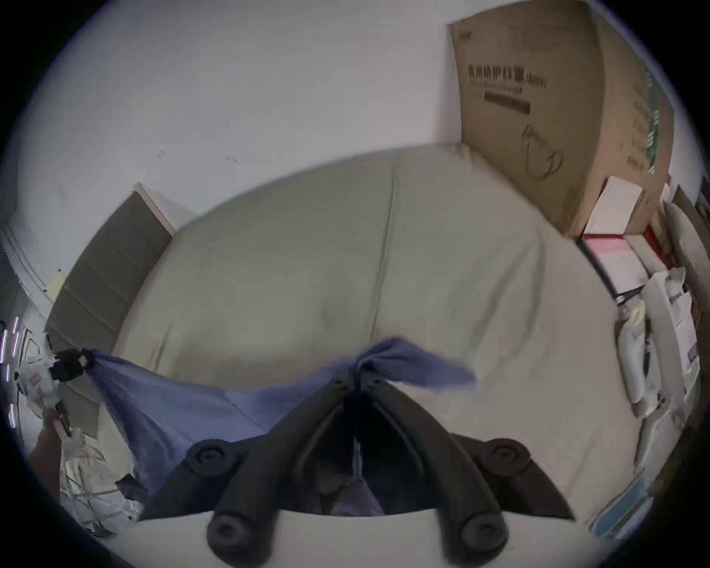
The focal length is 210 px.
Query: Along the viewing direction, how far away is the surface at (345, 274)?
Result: 34.9 cm
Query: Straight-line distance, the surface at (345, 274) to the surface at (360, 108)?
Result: 65.2 cm
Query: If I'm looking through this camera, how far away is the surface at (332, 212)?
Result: 47.9 cm
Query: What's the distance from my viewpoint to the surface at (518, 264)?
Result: 27.9 cm
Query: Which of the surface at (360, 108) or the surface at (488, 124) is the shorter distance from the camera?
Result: The surface at (488, 124)
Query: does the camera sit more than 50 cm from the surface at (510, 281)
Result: No
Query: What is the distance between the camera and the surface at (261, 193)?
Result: 71.2 cm
